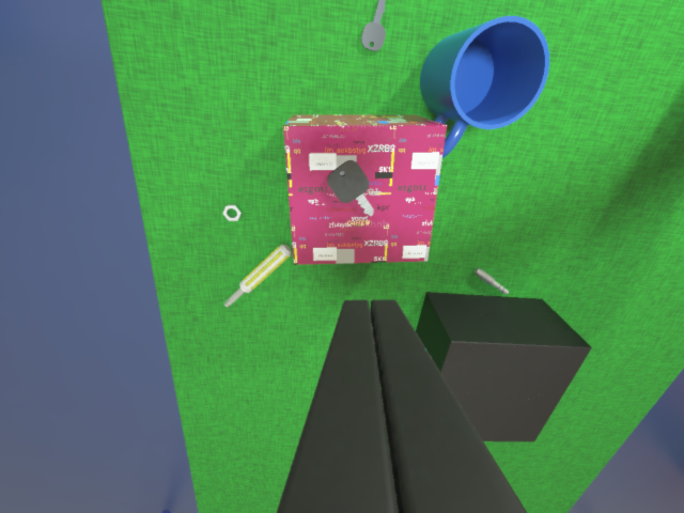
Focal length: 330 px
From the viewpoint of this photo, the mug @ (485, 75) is 11.6 inches away.
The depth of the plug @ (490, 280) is 15.5 inches.
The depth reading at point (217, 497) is 23.4 inches.
